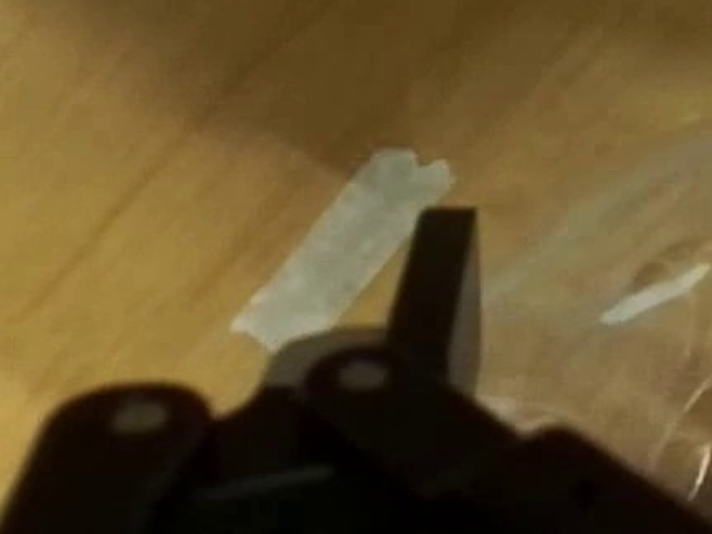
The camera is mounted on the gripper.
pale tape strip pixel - (349, 245)
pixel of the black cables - Not in frame.
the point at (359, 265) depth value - 0.197 m.
